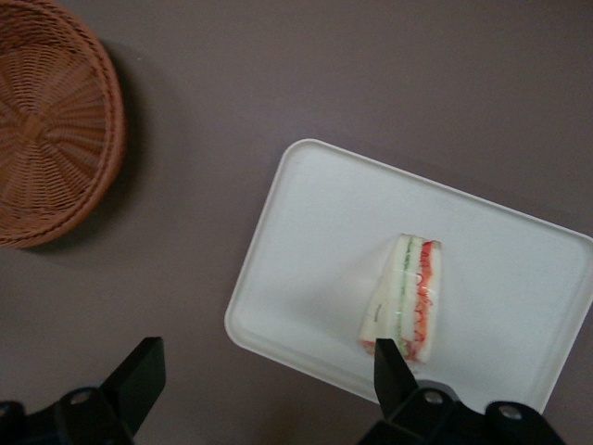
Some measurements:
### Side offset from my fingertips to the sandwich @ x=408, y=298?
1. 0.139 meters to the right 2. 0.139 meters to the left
1

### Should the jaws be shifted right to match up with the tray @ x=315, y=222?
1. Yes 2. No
1

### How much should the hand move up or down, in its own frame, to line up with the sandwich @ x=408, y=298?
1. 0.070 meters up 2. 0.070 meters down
2

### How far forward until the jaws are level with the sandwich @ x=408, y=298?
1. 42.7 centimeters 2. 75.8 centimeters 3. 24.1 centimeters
3

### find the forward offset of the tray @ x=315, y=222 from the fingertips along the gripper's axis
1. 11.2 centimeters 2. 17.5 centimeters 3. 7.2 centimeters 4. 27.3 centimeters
4

